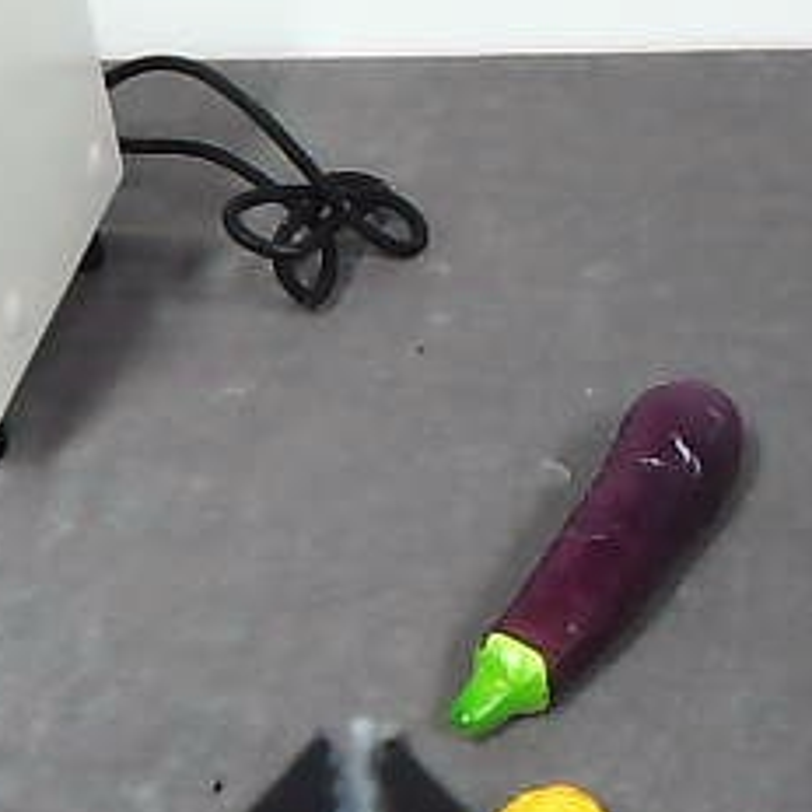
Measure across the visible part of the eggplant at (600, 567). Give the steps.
Real span: about 3.5 cm
Edges: (555, 539), (647, 597)
Apparent span = sqrt((647 - 555)^2 + (597 - 539)^2) = 109 px
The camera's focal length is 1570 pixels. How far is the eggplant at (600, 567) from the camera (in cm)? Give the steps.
Distance from the camera = focal length * real span / apparent span = 1570 * 3.5 / 109 = 50.4 cm
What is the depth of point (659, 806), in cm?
46.5
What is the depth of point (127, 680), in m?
0.523
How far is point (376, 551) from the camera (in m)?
0.563
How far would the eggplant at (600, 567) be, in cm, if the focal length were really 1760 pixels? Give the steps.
Distance from the camera = focal length * real span / apparent span = 1760 * 3.5 / 109 = 56.5 cm
